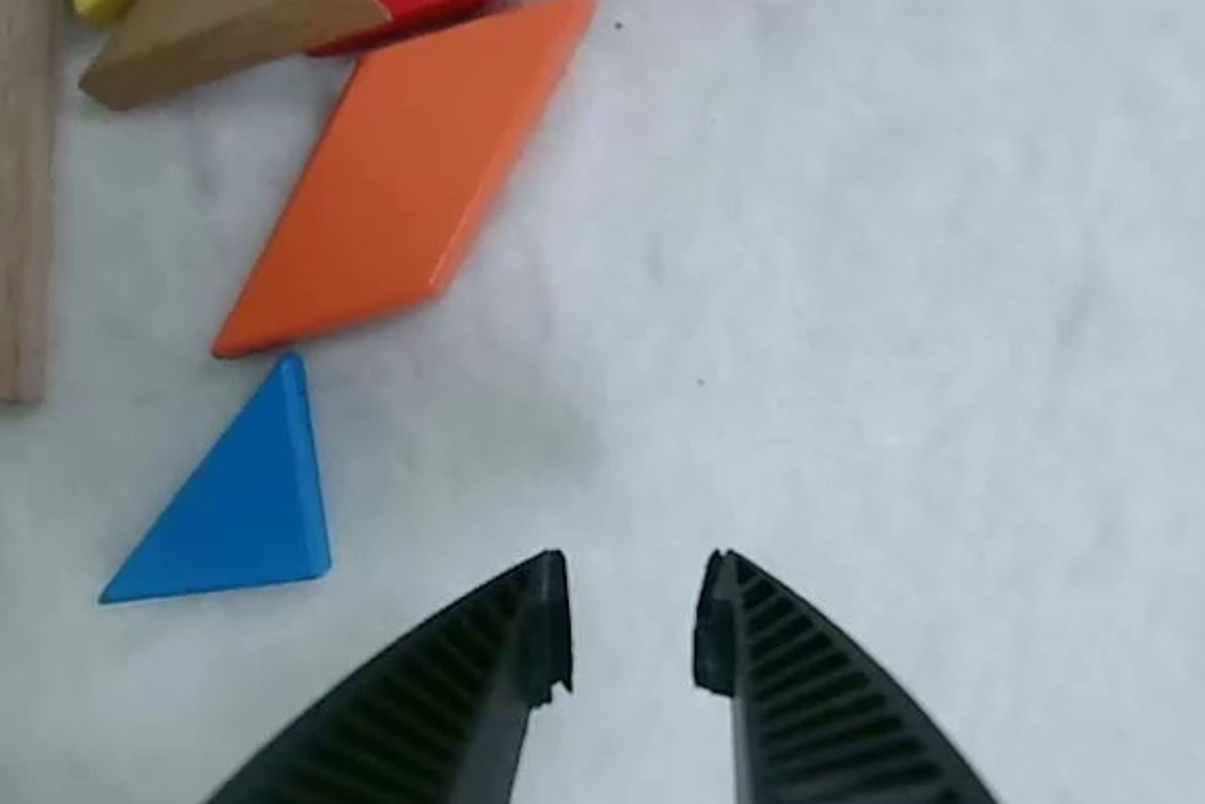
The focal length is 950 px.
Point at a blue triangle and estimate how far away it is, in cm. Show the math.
Pixel: (243, 511)
Endpoints: (192, 473), (325, 575)
Size in the image = sqrt((325 - 192)^2 + (575 - 473)^2) = 168 px
Real size: about 2.6 cm
Depth = focal length * real size / size in the image = 950 * 2.6 / 168 = 14.7 cm
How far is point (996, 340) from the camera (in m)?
0.159
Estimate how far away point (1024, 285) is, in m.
0.159
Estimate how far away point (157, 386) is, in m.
0.151
